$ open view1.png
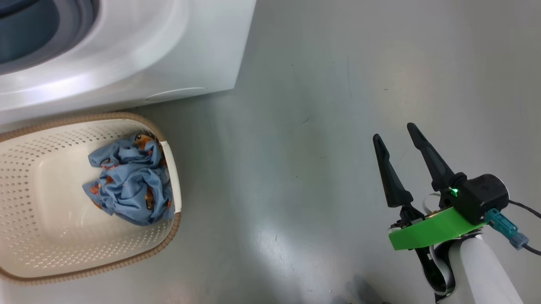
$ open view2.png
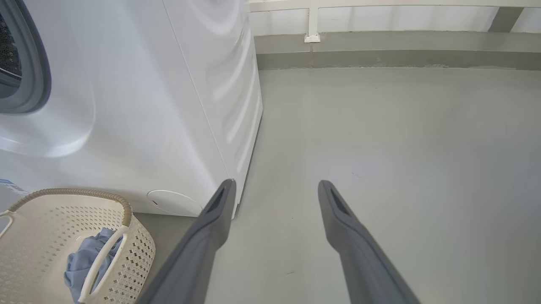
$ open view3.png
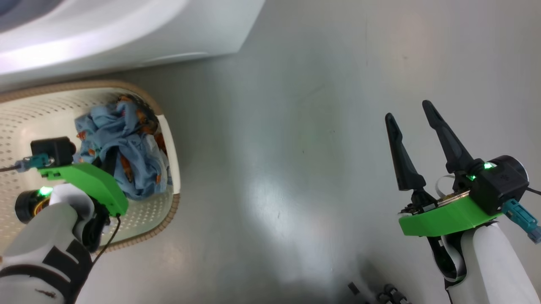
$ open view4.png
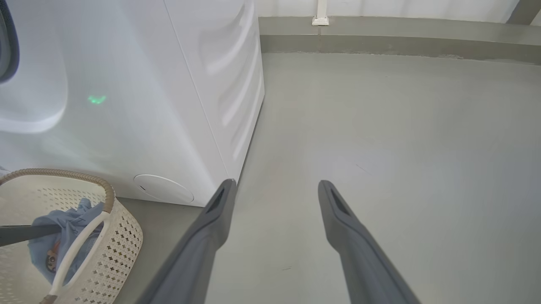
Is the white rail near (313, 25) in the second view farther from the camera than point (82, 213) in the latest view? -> Yes.
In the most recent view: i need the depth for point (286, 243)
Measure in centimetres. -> 35.8
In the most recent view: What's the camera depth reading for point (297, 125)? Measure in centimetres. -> 56.4
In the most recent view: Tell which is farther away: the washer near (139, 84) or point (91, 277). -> point (91, 277)
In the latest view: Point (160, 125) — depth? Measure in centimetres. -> 23.4
